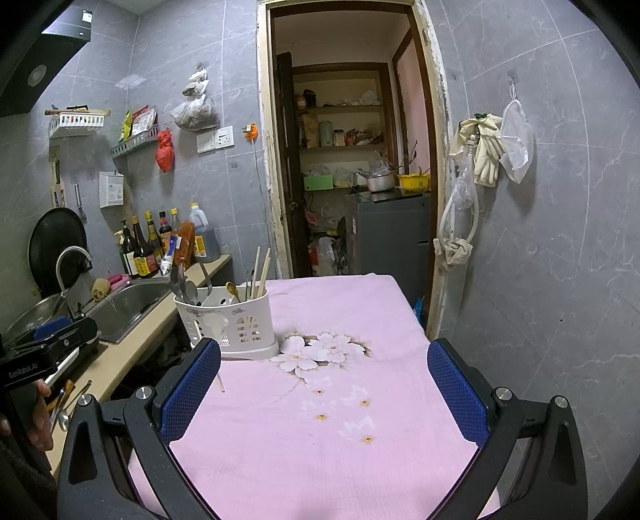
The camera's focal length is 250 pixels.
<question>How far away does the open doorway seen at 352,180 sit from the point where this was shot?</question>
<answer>206 cm</answer>
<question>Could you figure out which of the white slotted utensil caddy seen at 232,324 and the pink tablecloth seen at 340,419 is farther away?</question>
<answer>the white slotted utensil caddy</answer>
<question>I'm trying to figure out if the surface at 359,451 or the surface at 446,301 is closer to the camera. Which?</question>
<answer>the surface at 359,451</answer>
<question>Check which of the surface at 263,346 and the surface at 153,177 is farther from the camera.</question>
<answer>the surface at 153,177</answer>
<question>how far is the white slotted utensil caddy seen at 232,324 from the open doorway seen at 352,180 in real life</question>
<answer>193 cm</answer>
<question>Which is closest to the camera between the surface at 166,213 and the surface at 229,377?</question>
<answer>the surface at 229,377</answer>
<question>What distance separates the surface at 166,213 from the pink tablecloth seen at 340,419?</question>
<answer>112 cm</answer>
